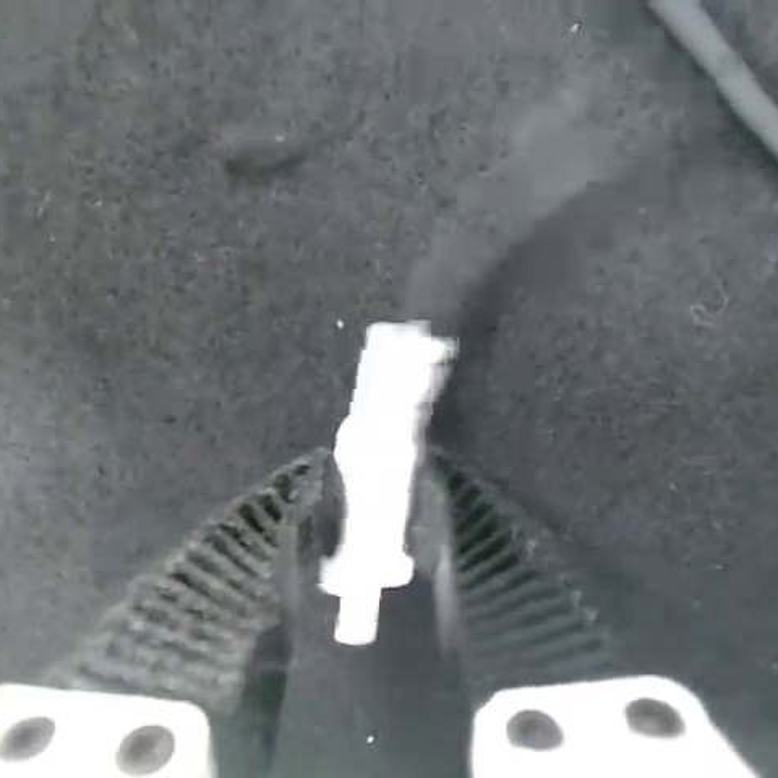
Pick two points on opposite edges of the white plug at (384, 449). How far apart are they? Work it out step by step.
Physical size ≈ 5.3 cm
Edges: (347, 644), (409, 321)
Size in the image = √((409 - 347)² + (644 - 321)²) = 329 px
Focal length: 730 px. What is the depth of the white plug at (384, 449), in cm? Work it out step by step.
Distance = focal length × physical size / size in the image = 730 × 5.3 / 329 = 11.8 cm
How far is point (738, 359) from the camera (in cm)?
11.3
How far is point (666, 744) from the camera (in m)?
0.074
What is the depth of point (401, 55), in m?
0.113
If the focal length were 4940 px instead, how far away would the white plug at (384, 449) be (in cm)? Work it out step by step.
Distance = focal length × physical size / size in the image = 4940 × 5.3 / 329 = 79.6 cm
